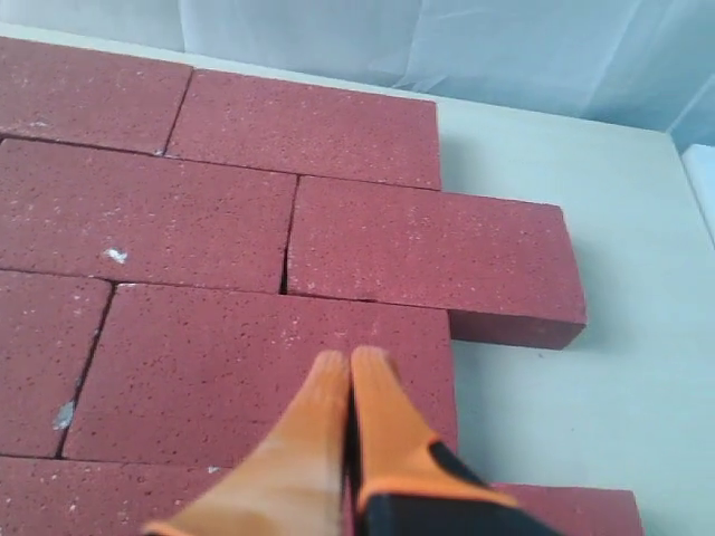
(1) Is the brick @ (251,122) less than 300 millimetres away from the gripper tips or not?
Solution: No.
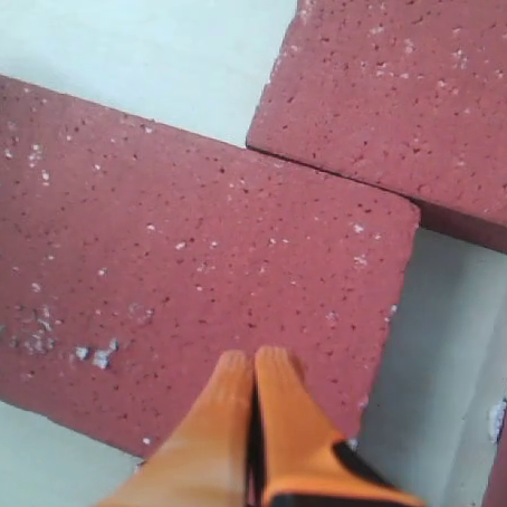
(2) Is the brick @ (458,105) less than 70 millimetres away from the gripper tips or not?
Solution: No.
